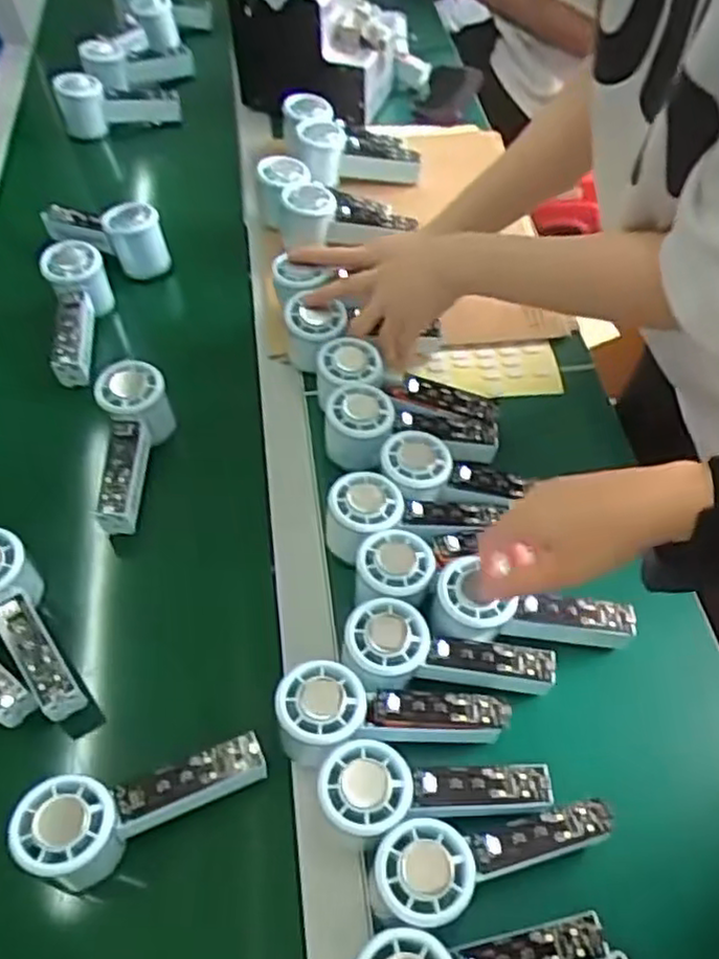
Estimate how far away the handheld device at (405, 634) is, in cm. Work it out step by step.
Edges: (342, 646), (554, 652)
Real size ≈ 14.9 cm
Size in pixels = √((554 − 342)² + (652 − 646)²) = 212 px
Focal length ≈ 720 px
Distance from the camera = focal length × real size ÷ size in pixels = 720 × 14.9 ÷ 212 = 50.6 cm
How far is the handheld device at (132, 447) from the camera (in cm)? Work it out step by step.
Edges: (131, 359), (134, 534)
Real size ≈ 15.0 cm
Size in pixels = √((134 − 131)² + (534 − 359)²) = 175 px
Distance from the camera = focal length × real size ÷ size in pixels = 720 × 15.0 ÷ 175 = 61.7 cm
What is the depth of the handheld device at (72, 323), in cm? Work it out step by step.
Edges: (70, 239), (87, 386)
Real size ≈ 14.7 cm
Size in pixels = √((87 − 70)² + (386 − 239)²) = 148 px
Distance from the camera = focal length × real size ÷ size in pixels = 720 × 14.7 ÷ 148 = 71.5 cm
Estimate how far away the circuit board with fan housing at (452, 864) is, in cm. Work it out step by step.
Edges: (372, 860), (610, 834)
Real size ≈ 14.2 cm
Size in pixels = √((610 − 372)² + (860 − 834)²) = 239 px
Distance from the camera = focal length × real size ÷ size in pixels = 720 × 14.2 ÷ 239 = 42.8 cm
